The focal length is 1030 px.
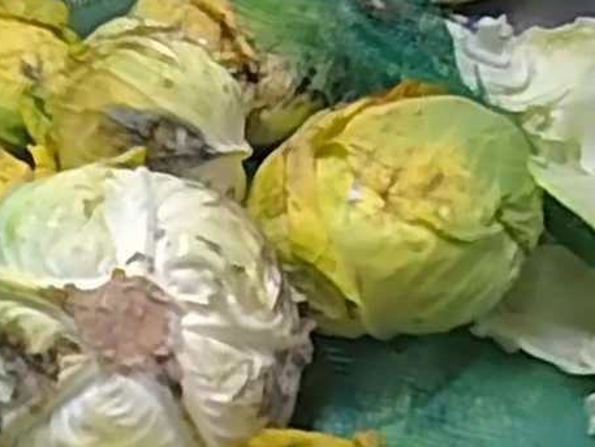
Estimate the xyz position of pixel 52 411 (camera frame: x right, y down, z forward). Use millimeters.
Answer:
(-123, 93, 516)

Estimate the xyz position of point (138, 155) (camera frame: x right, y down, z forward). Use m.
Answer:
(-0.098, -0.042, 0.628)

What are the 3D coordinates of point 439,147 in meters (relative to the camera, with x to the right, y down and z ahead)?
(0.084, -0.046, 0.628)

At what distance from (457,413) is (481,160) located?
0.146 metres

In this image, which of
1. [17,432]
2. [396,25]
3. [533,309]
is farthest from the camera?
[396,25]

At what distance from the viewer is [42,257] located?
0.530 meters

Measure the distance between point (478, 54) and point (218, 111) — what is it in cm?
29.8

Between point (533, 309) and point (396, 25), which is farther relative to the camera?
point (396, 25)

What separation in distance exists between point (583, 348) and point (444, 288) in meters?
0.130

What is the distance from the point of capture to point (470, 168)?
2.031 ft

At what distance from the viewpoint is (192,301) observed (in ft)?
1.781

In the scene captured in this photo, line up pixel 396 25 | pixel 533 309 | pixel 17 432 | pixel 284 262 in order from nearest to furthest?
1. pixel 17 432
2. pixel 284 262
3. pixel 533 309
4. pixel 396 25

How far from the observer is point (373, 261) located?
1.982 feet

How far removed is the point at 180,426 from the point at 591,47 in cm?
52.5

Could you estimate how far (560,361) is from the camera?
2.217ft

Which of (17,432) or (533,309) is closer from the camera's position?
(17,432)

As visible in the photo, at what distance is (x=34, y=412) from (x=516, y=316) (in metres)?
0.337

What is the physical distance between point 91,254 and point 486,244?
0.741 feet

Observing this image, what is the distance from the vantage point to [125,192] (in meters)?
0.569

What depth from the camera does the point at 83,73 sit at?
68.0cm

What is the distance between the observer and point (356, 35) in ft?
2.555

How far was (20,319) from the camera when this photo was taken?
52.0 cm
